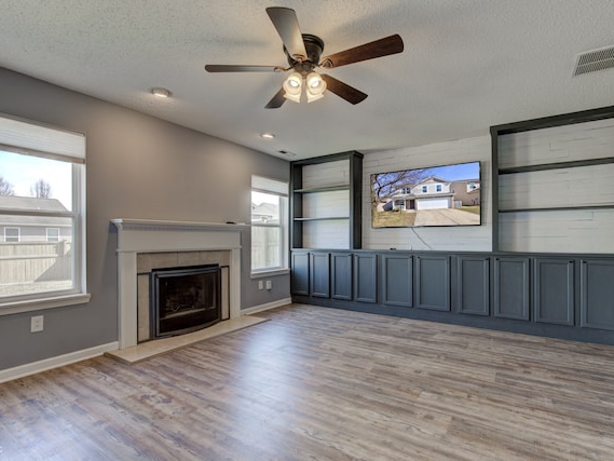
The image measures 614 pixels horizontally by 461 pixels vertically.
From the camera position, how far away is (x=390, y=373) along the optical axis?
2866mm

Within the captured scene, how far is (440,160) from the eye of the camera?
16.2 feet

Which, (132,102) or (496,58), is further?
(132,102)

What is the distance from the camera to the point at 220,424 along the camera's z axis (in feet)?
6.77

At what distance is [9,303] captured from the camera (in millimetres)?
2661

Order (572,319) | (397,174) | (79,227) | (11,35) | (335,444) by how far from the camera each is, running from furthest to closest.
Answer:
(397,174), (572,319), (79,227), (11,35), (335,444)

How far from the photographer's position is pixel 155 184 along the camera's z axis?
3.79m

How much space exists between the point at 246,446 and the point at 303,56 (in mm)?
2322

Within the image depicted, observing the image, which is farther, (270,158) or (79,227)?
(270,158)

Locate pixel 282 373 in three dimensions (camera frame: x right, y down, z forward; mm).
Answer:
(-211, 1199, 2851)

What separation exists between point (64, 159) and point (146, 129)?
0.93 meters

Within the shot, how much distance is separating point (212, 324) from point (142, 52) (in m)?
3.06

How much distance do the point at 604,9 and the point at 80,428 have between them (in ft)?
13.1

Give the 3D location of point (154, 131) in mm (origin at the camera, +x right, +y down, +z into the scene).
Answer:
(-1724, -1124, 3791)

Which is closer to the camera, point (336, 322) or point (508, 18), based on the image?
point (508, 18)

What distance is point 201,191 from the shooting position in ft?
14.2

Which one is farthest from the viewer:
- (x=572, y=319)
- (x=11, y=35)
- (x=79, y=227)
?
(x=572, y=319)

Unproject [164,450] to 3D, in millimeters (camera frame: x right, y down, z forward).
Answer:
(-769, 1187, 1808)

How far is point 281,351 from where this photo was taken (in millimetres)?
3373

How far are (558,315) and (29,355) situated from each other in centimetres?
526

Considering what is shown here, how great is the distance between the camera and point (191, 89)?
3085 millimetres

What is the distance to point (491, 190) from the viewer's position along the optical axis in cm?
449

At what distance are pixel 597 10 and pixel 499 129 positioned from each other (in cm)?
221
